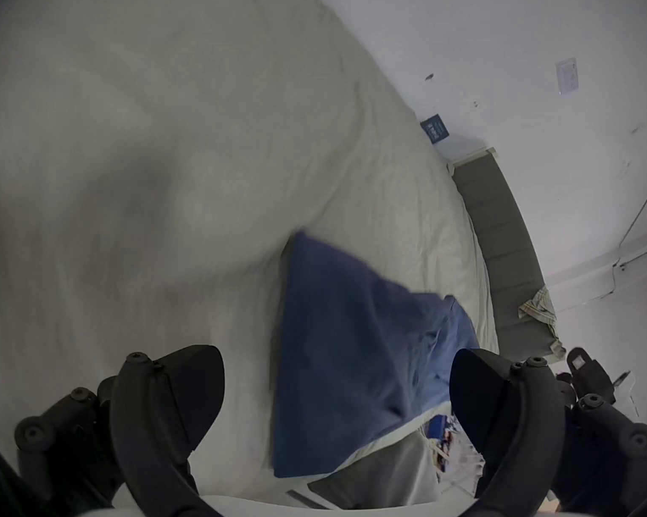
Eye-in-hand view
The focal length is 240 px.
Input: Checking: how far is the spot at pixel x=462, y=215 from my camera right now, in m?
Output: 0.976 metres.
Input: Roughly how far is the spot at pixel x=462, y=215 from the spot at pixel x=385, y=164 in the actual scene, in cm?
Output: 79.3 centimetres.
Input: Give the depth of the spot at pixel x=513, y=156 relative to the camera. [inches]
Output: 45.8 inches.
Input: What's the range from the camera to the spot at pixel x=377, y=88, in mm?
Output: 550 millimetres.
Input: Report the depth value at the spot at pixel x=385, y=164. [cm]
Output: 38.8 centimetres.
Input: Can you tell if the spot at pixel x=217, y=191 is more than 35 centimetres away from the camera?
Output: Nope.
